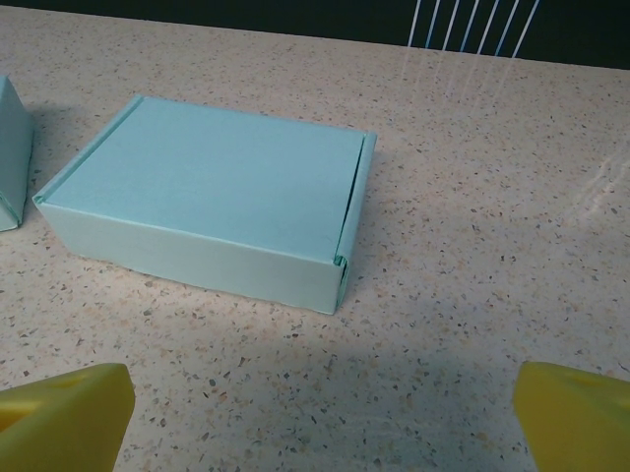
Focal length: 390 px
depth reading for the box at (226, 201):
19 centimetres
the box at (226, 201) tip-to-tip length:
15 centimetres
